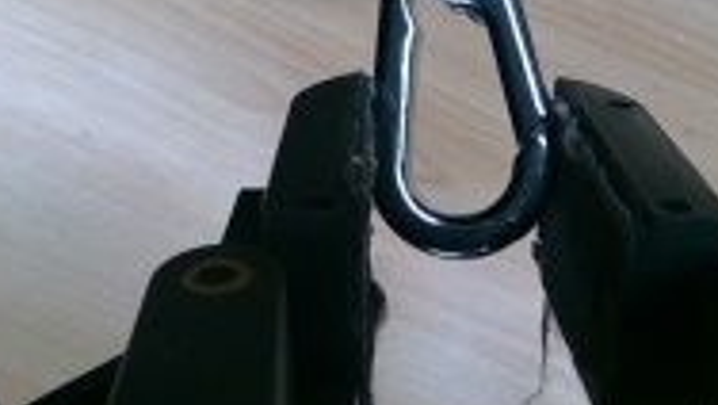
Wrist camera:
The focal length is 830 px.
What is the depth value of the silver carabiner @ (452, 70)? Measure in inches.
Depth: 8.9 in.
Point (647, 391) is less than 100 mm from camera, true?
yes
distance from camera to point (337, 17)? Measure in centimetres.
Around 22.5 cm.
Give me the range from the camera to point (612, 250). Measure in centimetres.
Its depth is about 7.9 cm.
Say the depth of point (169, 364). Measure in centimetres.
About 6.4 cm from the camera.
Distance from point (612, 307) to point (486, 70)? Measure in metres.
Close to 0.154 m.
